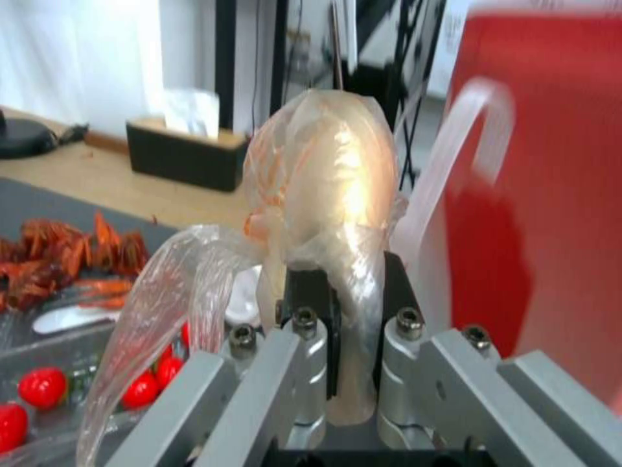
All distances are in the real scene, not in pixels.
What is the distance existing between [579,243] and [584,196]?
0.049 ft

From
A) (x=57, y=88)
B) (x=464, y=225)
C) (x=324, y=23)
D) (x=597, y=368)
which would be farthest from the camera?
(x=324, y=23)

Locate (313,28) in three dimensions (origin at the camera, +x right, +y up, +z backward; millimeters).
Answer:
(12, 1221, -2475)

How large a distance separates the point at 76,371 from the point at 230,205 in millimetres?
372

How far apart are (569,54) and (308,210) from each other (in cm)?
12.3

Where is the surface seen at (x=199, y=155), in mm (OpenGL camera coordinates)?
(-229, 121, -643)

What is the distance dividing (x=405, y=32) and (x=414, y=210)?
63.49 inches

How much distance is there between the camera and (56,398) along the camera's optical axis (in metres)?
0.279

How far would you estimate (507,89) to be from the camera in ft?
0.549

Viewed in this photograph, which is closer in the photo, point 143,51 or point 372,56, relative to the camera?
point 143,51

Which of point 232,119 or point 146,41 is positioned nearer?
point 146,41

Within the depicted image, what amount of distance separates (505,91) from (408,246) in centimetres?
8.2

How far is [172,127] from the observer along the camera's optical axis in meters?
0.678

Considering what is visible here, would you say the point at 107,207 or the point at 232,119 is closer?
the point at 107,207

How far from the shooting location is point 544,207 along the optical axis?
14.7 cm

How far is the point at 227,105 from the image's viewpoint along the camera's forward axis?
2.810 ft

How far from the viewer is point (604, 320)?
121mm

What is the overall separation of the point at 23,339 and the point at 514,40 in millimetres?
470

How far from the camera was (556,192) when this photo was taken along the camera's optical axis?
0.140 meters

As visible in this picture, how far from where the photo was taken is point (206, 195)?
651mm

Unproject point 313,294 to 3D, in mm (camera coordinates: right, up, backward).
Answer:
(1, -15, -104)

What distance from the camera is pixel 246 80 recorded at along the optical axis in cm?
97.6

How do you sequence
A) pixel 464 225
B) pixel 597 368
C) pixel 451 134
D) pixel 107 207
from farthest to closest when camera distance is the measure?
pixel 107 207 > pixel 464 225 > pixel 451 134 > pixel 597 368
